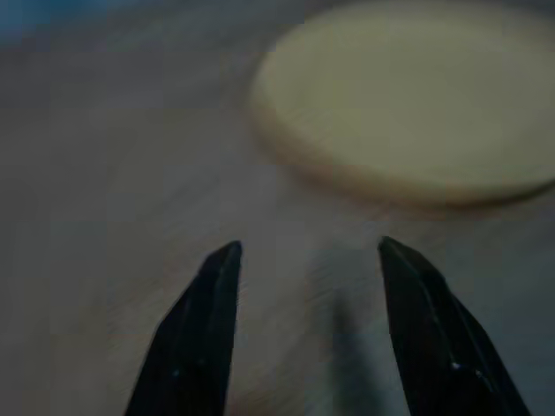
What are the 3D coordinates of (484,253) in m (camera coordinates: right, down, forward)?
(0.091, 0.020, 0.157)

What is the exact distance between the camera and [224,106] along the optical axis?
0.791ft

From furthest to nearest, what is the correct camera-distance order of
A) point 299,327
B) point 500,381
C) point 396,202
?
1. point 396,202
2. point 299,327
3. point 500,381

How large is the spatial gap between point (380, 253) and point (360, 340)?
0.048 metres

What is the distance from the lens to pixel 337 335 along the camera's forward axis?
13.8 centimetres

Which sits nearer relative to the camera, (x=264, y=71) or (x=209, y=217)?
(x=209, y=217)

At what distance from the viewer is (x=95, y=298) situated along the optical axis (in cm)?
15.7

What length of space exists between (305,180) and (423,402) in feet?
0.438

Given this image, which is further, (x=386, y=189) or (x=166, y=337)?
(x=386, y=189)

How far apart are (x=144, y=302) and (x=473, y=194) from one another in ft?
0.525

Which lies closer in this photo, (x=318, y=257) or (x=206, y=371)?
(x=206, y=371)

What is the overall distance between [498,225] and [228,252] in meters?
0.134

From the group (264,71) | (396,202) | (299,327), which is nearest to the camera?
(299,327)

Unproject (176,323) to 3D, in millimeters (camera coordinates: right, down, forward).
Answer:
(-21, 23, 73)

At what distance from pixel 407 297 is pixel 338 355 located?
0.192ft

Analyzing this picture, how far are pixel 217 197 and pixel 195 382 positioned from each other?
131 mm

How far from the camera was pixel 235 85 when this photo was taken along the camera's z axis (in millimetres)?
257

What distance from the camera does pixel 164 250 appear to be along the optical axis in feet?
0.560

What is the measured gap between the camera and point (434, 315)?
7.3cm

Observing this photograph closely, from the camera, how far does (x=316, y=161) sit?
0.641 ft

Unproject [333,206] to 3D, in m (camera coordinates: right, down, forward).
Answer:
(0.028, -0.001, 0.181)

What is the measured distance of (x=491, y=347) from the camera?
68mm

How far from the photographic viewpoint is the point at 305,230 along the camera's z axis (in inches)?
6.81
